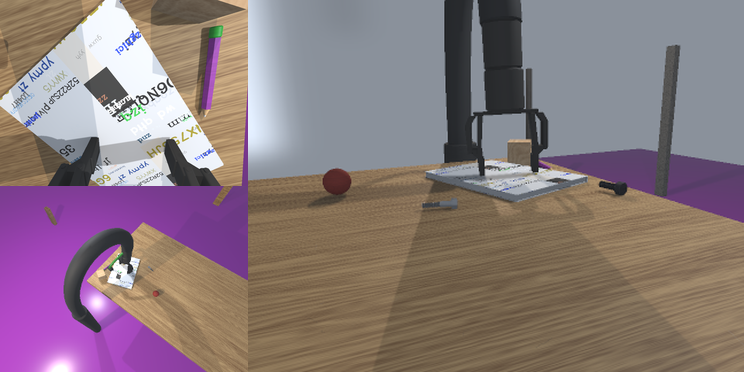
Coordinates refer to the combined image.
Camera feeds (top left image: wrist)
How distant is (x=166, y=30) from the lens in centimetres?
11.6

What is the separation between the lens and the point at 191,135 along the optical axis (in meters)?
0.147

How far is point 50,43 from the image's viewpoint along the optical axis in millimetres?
120

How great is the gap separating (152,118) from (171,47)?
7.8 centimetres

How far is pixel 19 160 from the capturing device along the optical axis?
17.5cm

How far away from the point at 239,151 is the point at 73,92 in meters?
0.231

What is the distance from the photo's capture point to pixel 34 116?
137 millimetres

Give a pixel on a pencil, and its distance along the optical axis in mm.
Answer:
(211,67), 119 mm

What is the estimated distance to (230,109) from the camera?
0.480ft

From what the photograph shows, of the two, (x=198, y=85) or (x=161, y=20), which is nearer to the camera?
(x=161, y=20)

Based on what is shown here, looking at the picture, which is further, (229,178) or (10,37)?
(229,178)

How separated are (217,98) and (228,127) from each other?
47 millimetres

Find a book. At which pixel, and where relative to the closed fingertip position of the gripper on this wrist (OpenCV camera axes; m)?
(109,103), offset (-0.025, -0.052, -0.017)

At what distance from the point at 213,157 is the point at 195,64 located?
125 mm

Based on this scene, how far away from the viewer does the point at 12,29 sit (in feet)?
0.380

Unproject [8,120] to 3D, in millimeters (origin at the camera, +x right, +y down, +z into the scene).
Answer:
(-143, 34, 151)

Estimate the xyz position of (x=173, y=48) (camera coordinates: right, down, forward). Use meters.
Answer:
(0.049, -0.044, 0.122)

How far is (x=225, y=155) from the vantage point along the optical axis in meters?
0.172

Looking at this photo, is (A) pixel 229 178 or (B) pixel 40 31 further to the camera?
(A) pixel 229 178
